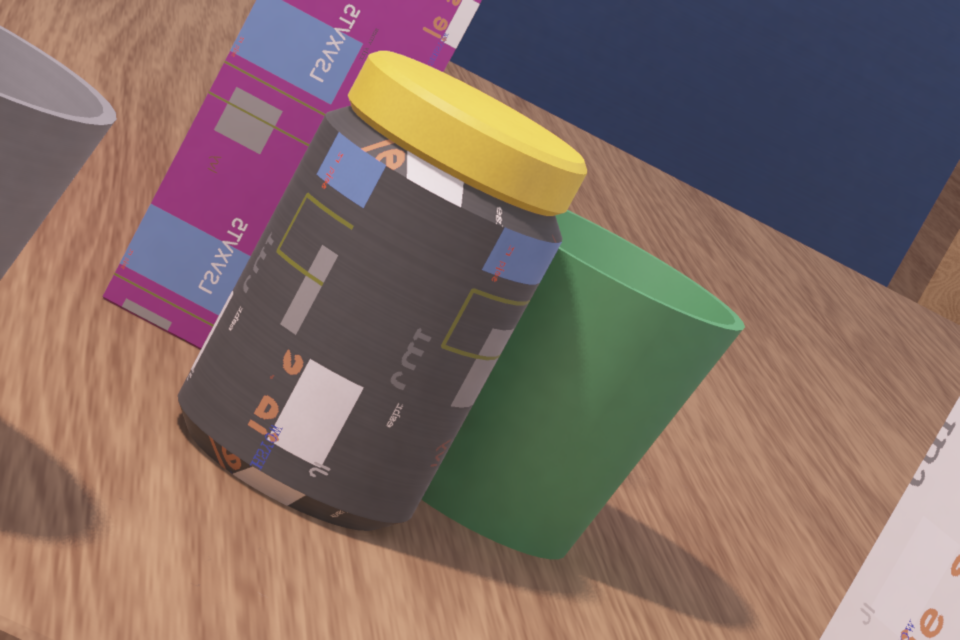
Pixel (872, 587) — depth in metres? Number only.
0.78
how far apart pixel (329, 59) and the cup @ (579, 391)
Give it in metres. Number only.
0.12
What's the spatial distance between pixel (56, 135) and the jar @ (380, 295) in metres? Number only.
0.15
